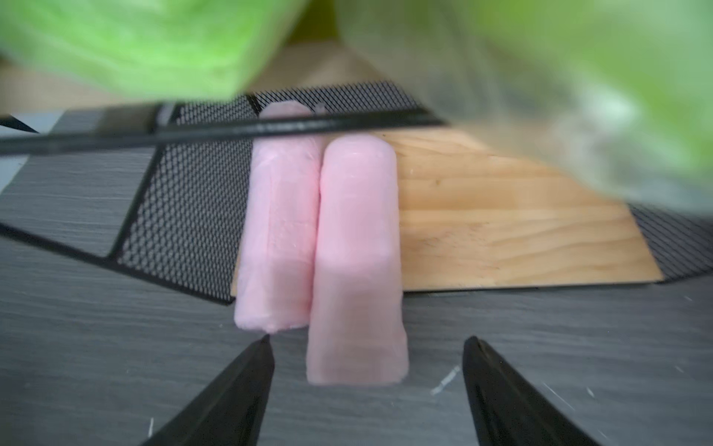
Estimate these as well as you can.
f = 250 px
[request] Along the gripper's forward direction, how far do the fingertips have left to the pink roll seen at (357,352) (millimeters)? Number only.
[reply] 13
